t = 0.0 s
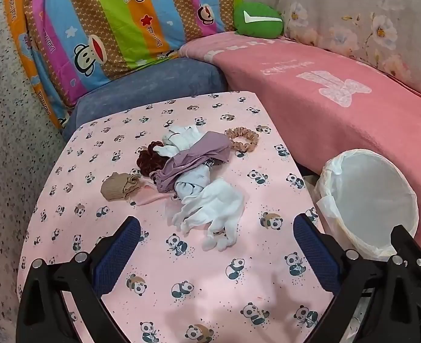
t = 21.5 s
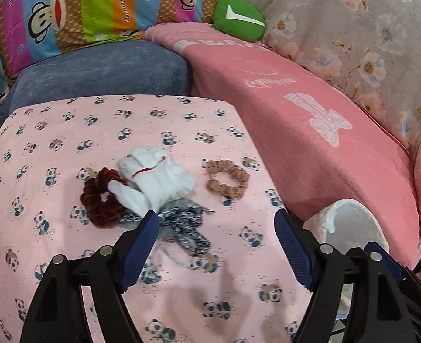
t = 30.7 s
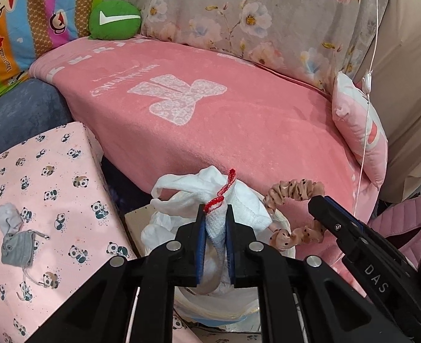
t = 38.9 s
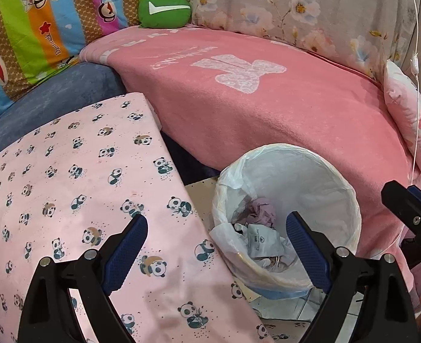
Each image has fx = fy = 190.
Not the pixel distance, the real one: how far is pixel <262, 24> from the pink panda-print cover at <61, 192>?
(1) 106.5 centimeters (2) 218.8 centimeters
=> 1
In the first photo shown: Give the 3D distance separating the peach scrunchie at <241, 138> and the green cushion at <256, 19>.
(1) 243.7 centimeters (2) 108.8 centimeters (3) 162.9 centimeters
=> 2
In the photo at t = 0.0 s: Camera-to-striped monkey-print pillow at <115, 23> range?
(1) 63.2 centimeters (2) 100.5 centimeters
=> 1
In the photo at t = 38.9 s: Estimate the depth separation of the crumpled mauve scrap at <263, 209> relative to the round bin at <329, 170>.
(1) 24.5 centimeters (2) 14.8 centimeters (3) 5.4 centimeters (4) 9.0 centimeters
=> 4
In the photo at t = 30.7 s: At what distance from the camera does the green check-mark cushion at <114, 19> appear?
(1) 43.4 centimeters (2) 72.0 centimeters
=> 2
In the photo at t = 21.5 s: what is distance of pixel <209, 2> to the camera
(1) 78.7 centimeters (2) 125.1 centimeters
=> 1
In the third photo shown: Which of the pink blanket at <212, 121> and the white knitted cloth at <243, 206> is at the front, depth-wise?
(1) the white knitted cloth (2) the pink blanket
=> 1
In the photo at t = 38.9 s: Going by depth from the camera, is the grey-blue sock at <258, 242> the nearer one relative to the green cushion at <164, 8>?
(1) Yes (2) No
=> 1
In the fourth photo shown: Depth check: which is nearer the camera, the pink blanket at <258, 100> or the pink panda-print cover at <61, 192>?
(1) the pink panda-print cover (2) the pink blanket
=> 1
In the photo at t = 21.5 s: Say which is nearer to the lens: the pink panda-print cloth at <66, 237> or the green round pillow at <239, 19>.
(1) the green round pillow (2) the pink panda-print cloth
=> 2
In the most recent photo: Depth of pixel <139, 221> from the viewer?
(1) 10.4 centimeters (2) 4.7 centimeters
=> 1
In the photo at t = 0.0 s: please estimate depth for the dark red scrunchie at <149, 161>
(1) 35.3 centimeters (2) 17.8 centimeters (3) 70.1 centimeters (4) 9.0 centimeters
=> 1
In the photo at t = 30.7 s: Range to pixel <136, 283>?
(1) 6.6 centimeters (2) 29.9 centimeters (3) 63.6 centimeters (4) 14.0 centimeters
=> 1
